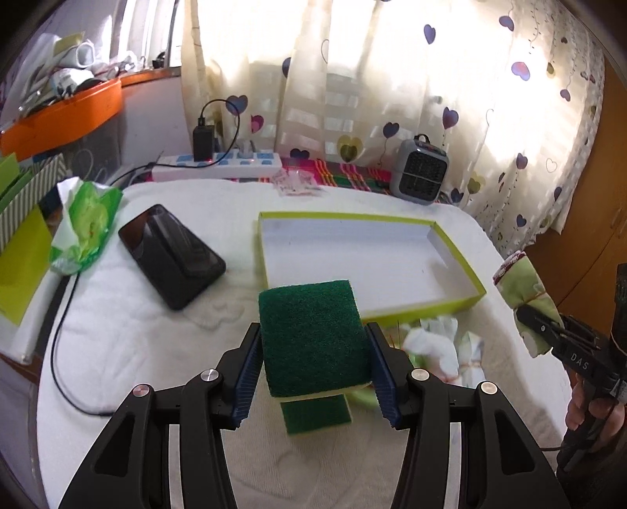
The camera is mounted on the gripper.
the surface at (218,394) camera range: 3 in.
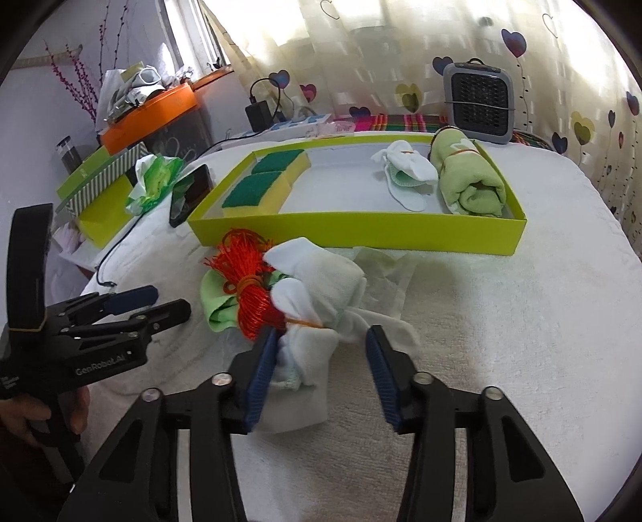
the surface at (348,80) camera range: 16 in.
